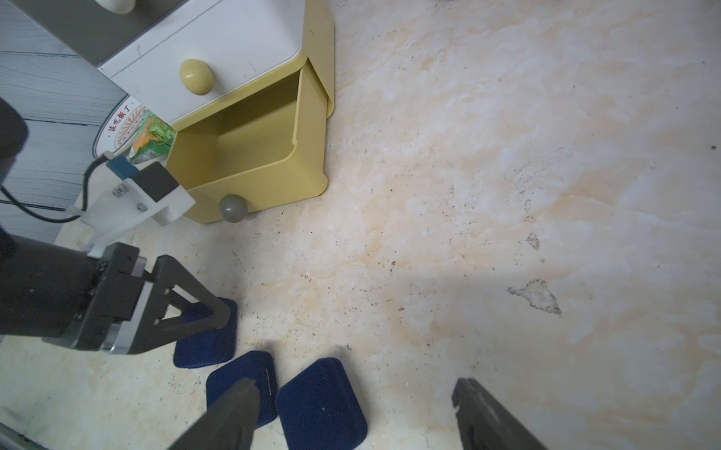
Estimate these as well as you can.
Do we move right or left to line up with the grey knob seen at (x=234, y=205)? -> Left.
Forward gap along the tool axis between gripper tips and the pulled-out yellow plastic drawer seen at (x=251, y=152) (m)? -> Around 0.285 metres.
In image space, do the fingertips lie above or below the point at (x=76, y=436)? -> Above.
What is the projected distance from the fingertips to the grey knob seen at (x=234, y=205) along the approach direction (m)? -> Around 0.184 metres.
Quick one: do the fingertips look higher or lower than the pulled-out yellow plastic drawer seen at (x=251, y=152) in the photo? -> Lower.
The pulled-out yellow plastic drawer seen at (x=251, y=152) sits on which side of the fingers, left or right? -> Left.
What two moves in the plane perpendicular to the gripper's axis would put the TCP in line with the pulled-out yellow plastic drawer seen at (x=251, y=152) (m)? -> Left 0.143 metres, then up 0.035 metres.
